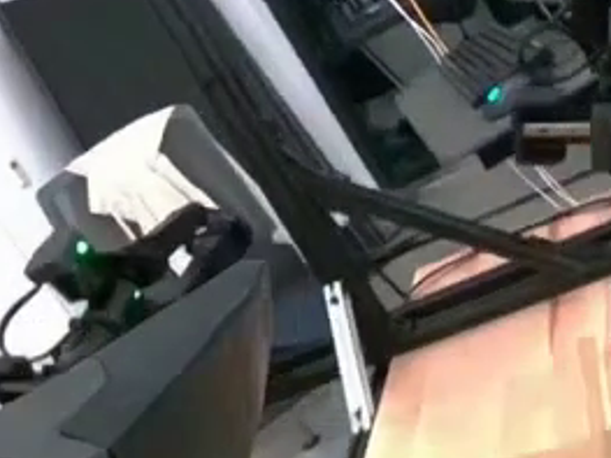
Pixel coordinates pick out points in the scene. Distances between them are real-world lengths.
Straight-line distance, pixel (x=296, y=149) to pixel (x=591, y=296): 32.9 cm.
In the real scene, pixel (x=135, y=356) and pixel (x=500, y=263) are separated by 80.9 cm, point to point.
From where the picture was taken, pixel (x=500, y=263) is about 85.0 cm away.
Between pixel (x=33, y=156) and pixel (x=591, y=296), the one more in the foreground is pixel (x=591, y=296).
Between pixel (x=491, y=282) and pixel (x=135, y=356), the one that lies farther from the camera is pixel (x=491, y=282).
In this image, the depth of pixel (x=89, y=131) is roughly 313.5 cm.
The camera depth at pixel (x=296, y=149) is 78.8 cm.
